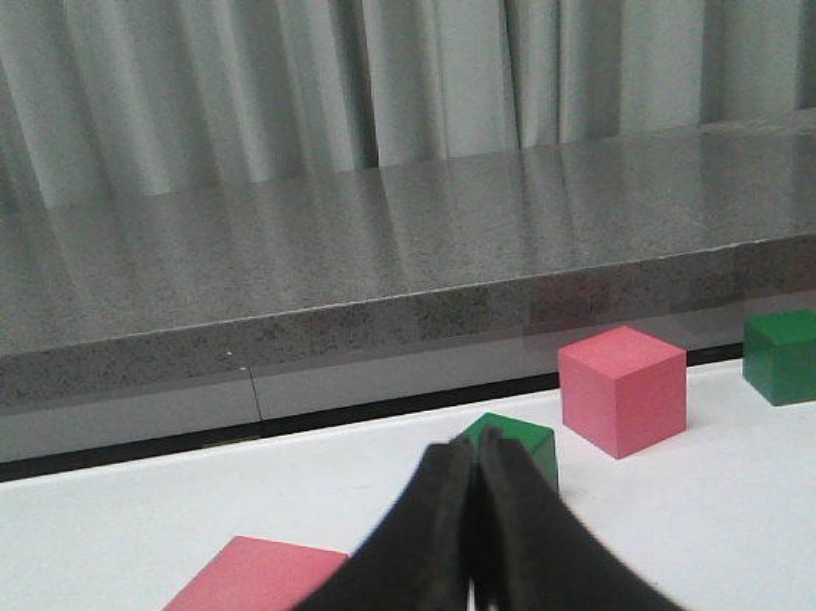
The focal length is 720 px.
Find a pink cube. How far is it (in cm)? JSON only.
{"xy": [623, 376], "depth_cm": 45.0}
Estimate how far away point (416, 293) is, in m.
0.523
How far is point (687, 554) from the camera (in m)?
0.384
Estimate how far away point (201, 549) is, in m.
0.434
